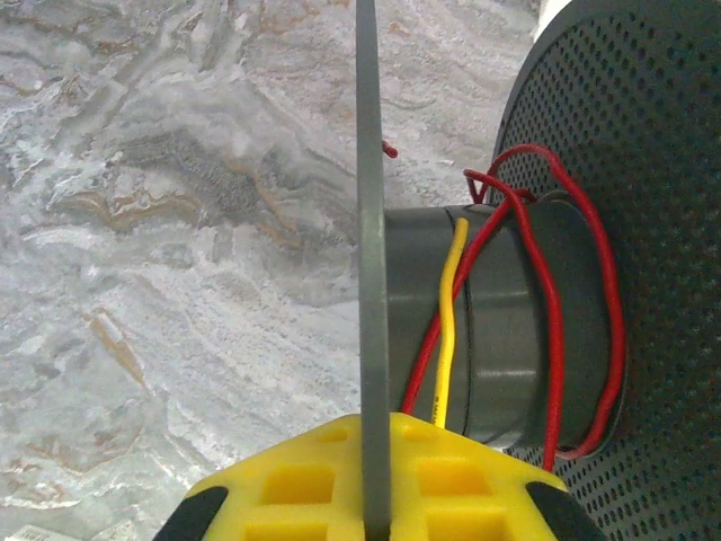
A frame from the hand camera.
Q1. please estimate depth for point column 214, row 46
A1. ~0.266 metres

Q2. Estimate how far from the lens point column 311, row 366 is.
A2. ~0.260 metres

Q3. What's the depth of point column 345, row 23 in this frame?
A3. ~0.271 metres

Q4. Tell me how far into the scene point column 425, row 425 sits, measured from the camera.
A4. ~0.082 metres

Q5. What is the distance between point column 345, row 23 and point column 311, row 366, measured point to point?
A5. ~0.210 metres

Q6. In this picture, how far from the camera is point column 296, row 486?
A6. ~0.071 metres

